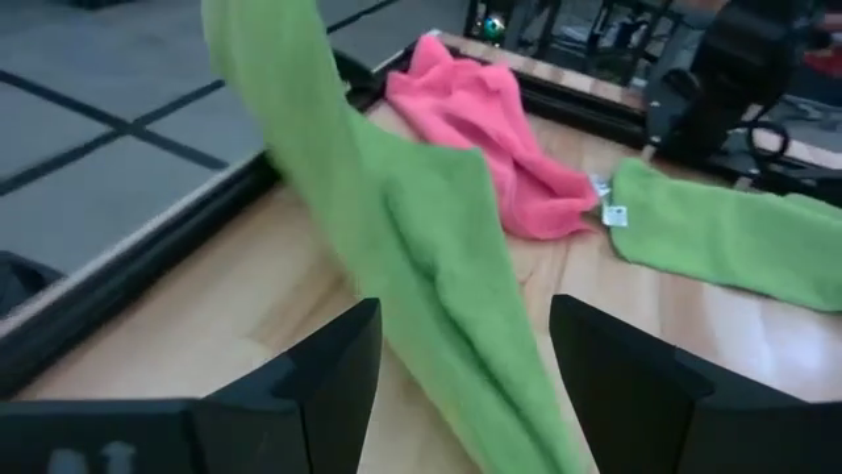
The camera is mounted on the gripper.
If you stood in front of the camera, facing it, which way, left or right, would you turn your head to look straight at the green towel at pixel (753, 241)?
left
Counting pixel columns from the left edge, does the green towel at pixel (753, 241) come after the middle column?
yes
